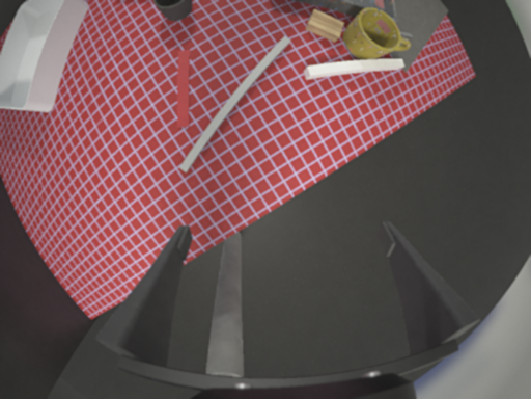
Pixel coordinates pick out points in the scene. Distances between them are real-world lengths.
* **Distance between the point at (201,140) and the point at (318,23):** 24.0 cm
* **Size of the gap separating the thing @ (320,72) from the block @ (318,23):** 4.1 cm
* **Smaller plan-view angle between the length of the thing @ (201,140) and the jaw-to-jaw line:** 52 degrees
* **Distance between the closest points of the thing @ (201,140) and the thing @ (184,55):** 2.4 cm
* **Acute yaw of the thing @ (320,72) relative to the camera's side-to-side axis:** 16 degrees
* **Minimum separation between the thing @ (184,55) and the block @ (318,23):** 17.2 cm
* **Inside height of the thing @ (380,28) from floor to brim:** 5.7 cm
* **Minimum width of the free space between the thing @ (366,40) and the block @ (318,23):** 0.8 cm
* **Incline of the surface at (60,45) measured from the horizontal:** 90 degrees
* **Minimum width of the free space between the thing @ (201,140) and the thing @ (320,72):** 4.3 cm
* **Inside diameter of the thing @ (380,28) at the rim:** 6.4 cm
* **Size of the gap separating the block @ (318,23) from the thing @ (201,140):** 3.8 cm
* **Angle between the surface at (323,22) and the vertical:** 89 degrees
